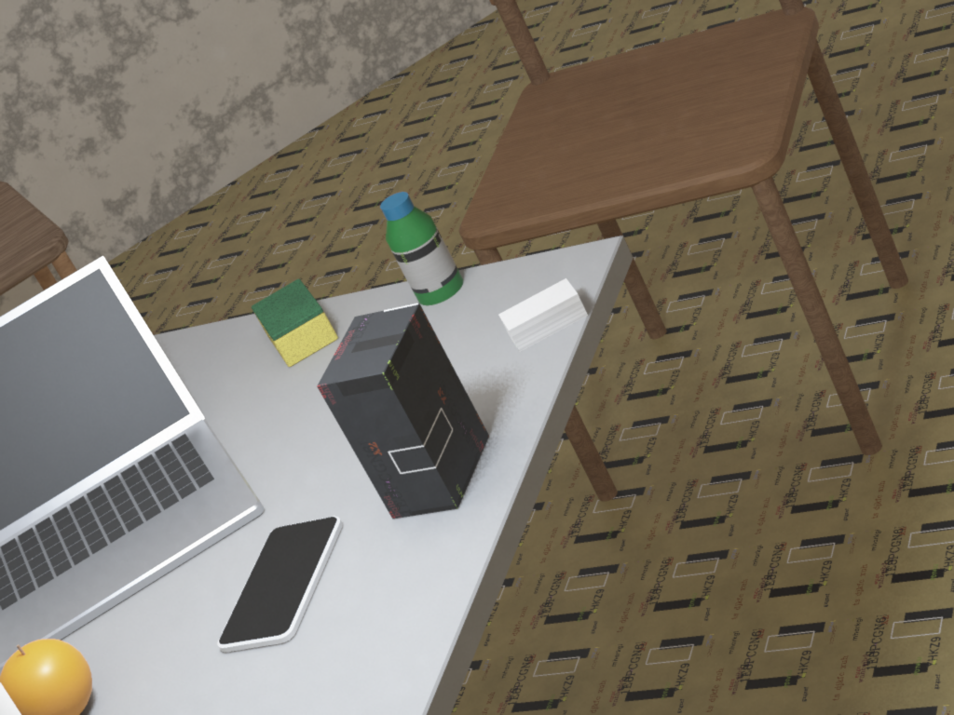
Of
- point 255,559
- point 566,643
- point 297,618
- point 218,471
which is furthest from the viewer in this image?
point 566,643

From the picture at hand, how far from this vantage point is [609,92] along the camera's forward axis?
282.6 cm

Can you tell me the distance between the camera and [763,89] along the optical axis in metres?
2.639

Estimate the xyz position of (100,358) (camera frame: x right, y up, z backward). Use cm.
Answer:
(-36.9, -0.1, -203.6)

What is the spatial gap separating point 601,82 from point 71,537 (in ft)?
3.937

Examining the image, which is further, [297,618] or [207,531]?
[207,531]

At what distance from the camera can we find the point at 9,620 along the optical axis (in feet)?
6.152

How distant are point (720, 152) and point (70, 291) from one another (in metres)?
0.882

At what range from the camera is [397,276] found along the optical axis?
3707 mm

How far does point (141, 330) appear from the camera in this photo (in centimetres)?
204.4

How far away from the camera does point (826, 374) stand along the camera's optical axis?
2.902 meters

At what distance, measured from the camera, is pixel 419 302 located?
206.2 centimetres

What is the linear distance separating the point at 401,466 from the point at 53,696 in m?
0.337

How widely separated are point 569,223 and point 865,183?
0.534 m

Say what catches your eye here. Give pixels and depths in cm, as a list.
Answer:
- sponge (294, 322): 205.5 cm
- bottle (420, 250): 201.9 cm

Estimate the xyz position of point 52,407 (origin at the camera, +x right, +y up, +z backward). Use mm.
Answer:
(-413, -49, -2026)

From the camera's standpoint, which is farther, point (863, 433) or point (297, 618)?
point (863, 433)

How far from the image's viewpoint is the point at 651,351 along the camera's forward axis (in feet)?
10.318
